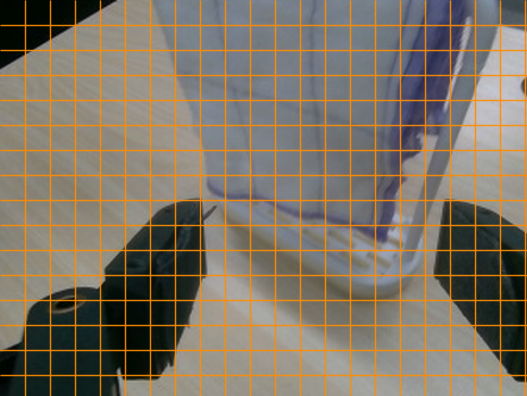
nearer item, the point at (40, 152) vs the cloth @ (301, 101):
the cloth @ (301, 101)
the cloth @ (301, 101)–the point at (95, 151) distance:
0.269 m
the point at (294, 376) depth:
0.227 m
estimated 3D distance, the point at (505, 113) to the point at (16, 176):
0.453 m
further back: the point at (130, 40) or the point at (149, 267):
the point at (130, 40)
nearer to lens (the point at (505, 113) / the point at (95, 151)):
the point at (505, 113)
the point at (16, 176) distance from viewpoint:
0.365 m
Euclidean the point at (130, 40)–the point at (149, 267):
0.481 m
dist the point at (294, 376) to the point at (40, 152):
0.321 m
